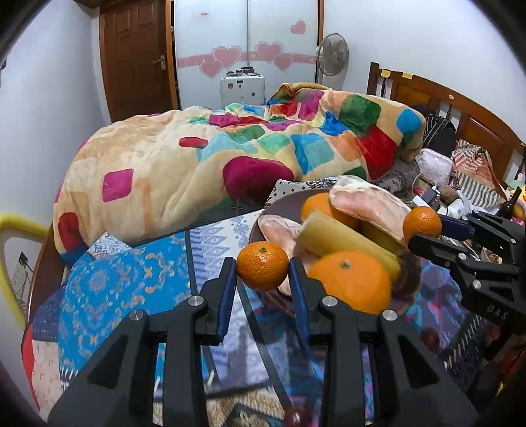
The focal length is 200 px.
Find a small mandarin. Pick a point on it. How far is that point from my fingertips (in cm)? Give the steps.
Where the fingertips would meet: pixel (263, 264), depth ≈ 13.1 cm
Small mandarin: pixel (262, 265), depth ≈ 11.2 cm
Ahead = object depth − fingertip depth = 11.2 − 13.1 = -1.9 cm
Right of the fingertips ≈ -0.1 cm
Down from the fingertips ≈ -0.4 cm
Total distance = √(ahead² + right² + down²) = √((-1.9)² + (-0.1)² + (-0.4)²) = 1.9 cm
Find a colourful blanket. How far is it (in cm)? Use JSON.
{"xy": [229, 154], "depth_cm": 39.7}
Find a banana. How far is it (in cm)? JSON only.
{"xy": [342, 236], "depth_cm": 15.5}
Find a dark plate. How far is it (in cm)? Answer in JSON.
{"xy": [276, 205], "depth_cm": 24.7}
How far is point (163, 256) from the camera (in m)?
0.21
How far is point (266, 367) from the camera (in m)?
0.12
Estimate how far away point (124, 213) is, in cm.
35.7
